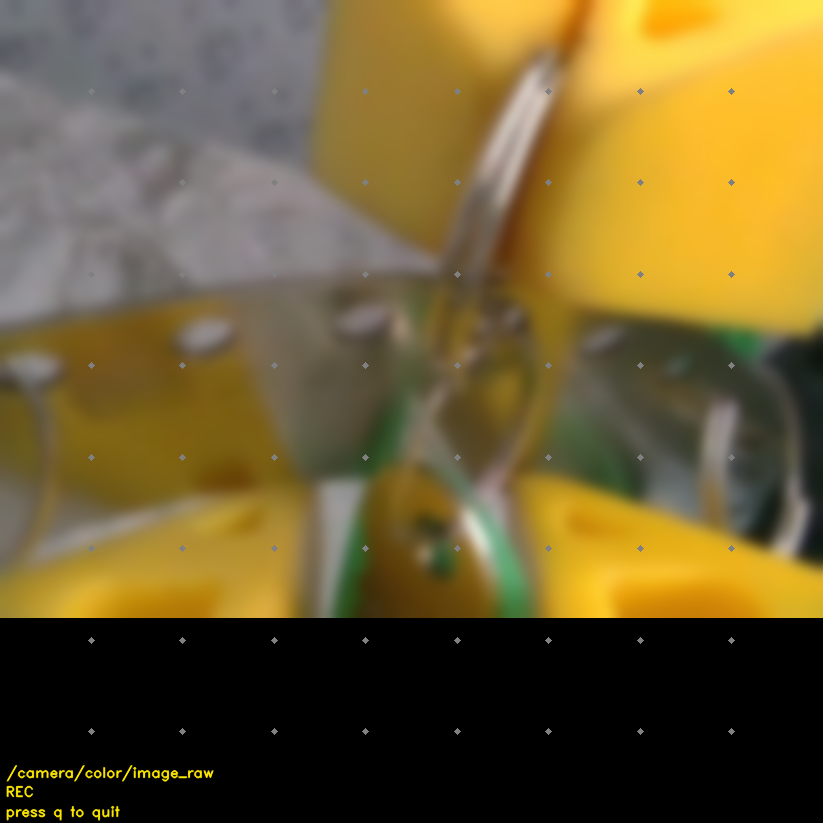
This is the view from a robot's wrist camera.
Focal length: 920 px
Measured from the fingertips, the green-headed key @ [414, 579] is 1.3cm away.
